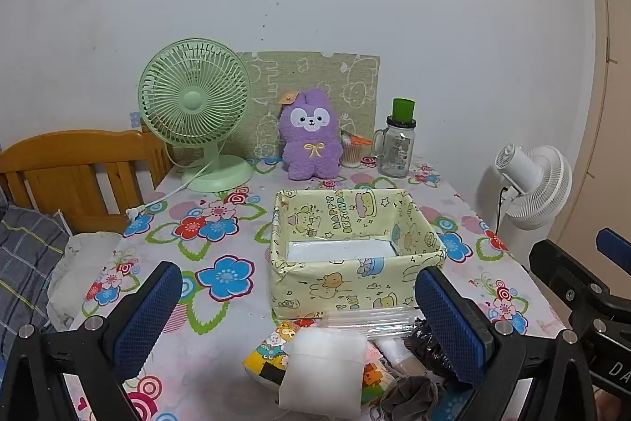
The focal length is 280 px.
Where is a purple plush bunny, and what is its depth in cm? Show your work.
Location: (310, 141)
Endpoints: (283, 140), (340, 131)
Apparent size = √((340 - 283)² + (140 - 131)²) = 58 px
Actual size ≈ 13.7 cm
Depth = focal length · actual size / apparent size = 280 · 13.7 / 58 = 66.1 cm
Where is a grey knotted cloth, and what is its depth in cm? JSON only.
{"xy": [408, 398], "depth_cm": 17.8}
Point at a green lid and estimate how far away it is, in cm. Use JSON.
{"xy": [403, 110], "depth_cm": 59.2}
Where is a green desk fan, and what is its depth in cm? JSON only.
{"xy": [196, 111], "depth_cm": 46.7}
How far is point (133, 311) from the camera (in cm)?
7.0
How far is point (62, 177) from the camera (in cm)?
69.2
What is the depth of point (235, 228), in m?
0.479
